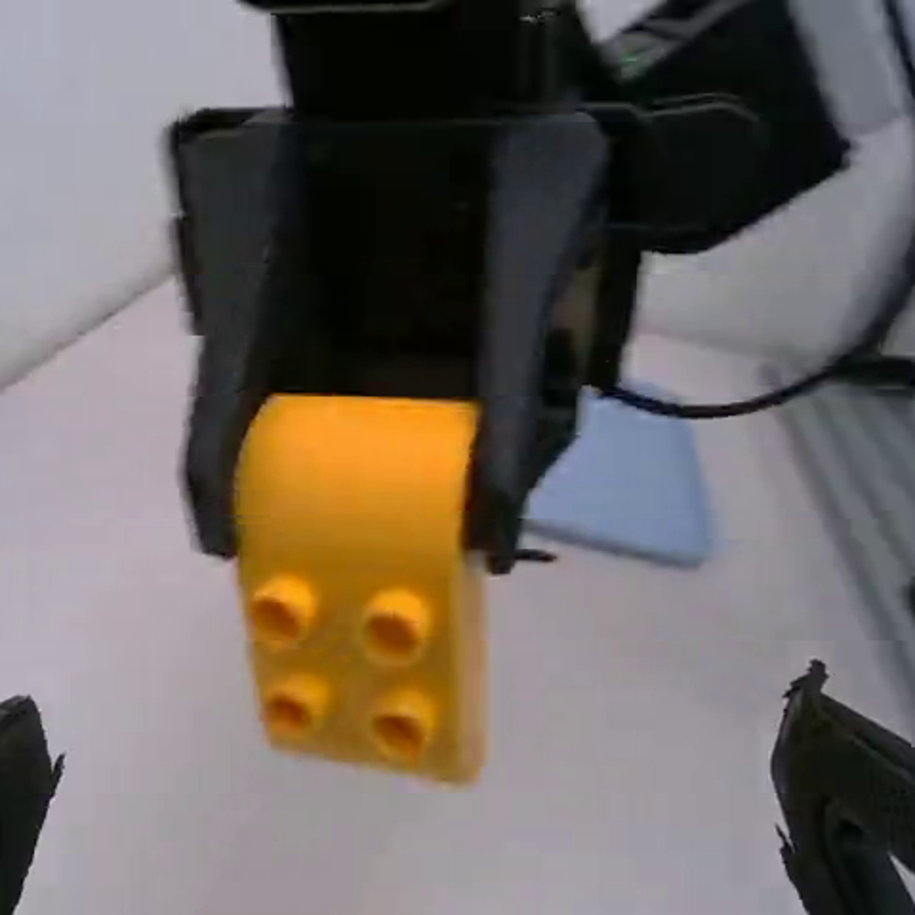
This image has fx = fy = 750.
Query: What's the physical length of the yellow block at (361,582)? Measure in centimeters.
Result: Roughly 5.3 centimeters.
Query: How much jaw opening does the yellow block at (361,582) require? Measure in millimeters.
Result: Roughly 33 millimeters.
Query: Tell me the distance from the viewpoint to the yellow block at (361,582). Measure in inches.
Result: Roughly 3.9 inches.
